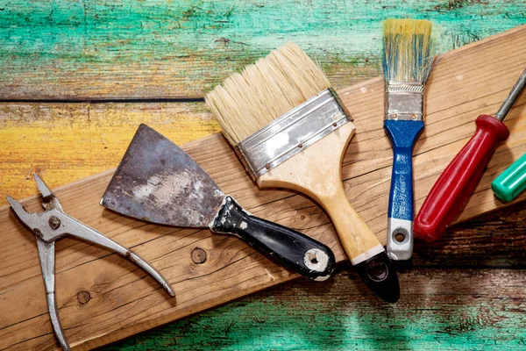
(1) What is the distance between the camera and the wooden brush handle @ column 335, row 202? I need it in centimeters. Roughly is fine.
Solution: 70 centimeters.
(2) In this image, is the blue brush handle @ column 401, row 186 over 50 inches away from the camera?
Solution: No.
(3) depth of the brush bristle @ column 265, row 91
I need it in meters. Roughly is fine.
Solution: 0.71 meters.
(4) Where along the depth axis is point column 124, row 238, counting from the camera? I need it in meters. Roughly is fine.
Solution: 0.73 meters.
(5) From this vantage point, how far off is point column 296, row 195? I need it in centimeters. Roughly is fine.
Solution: 73 centimeters.
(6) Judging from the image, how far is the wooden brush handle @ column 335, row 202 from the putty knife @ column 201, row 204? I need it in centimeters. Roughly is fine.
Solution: 11 centimeters.
